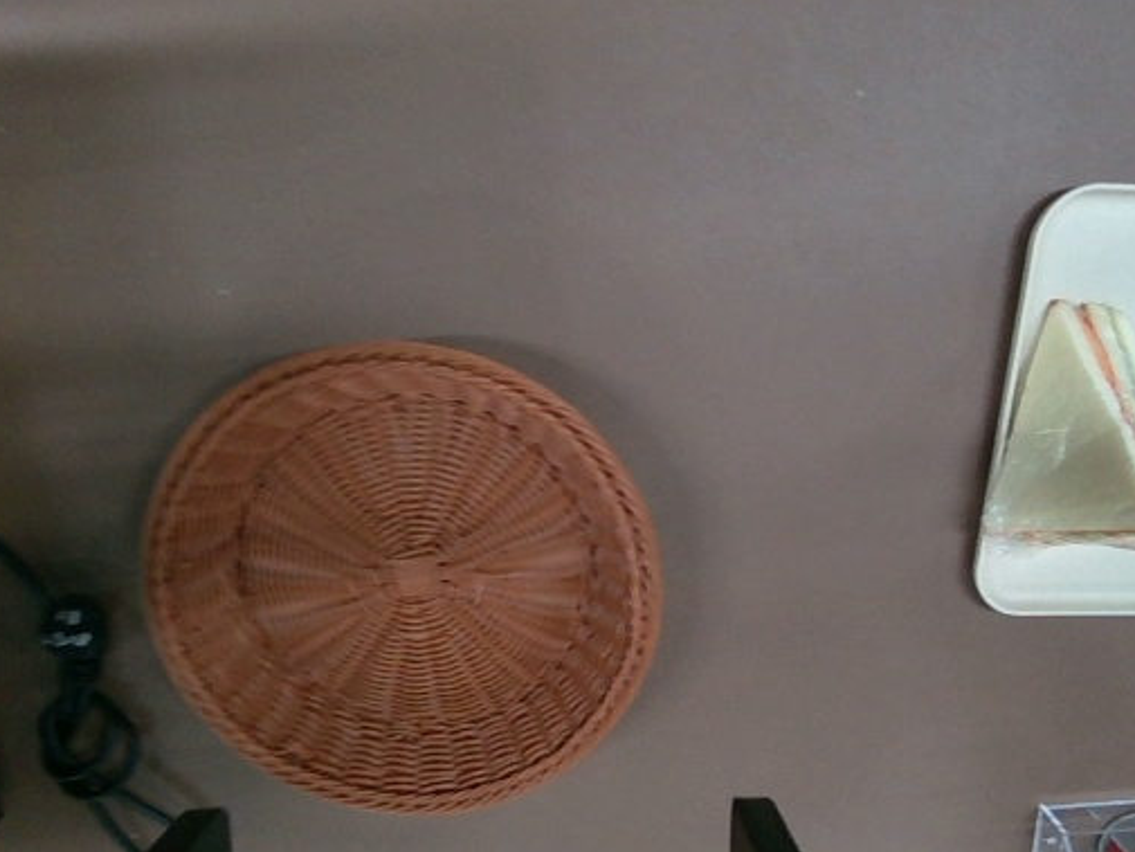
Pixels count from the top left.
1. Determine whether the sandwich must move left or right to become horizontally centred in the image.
Left
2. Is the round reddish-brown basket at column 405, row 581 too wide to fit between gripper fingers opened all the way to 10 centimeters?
Yes
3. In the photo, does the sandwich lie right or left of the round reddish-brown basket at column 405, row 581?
Right
